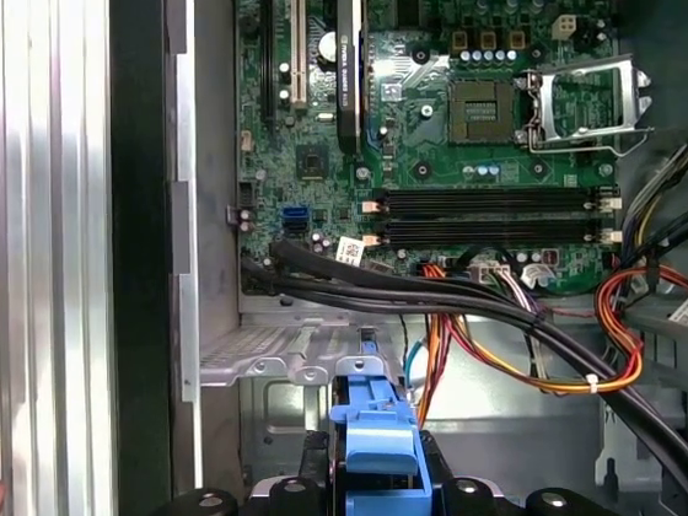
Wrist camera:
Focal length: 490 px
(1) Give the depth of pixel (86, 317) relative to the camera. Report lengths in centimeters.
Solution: 33.9 centimeters
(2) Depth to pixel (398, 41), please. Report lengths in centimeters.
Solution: 31.3 centimeters
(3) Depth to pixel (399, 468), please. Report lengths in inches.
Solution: 4.6 inches
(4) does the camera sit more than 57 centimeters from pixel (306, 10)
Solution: no
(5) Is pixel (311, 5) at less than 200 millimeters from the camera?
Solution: no
